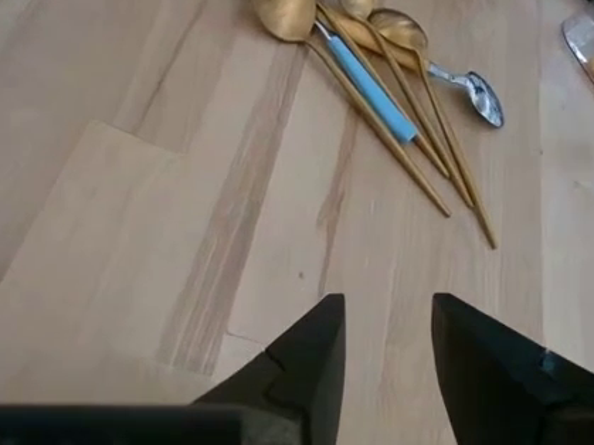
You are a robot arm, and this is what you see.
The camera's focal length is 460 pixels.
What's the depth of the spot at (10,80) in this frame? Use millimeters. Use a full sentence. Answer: From the viewpoint of this photo, the spot at (10,80) is 220 mm away.
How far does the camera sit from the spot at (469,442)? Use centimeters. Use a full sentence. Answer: The spot at (469,442) lies at roughly 8.1 cm from the camera.
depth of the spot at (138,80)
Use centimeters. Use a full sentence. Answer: In camera coordinates, the spot at (138,80) has a depth of 24.7 cm.
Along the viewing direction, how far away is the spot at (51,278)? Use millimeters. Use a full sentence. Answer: The depth of the spot at (51,278) is 200 mm.
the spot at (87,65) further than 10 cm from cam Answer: yes
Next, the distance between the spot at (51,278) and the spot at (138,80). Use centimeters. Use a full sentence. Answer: The distance from the spot at (51,278) to the spot at (138,80) is 10.9 cm.
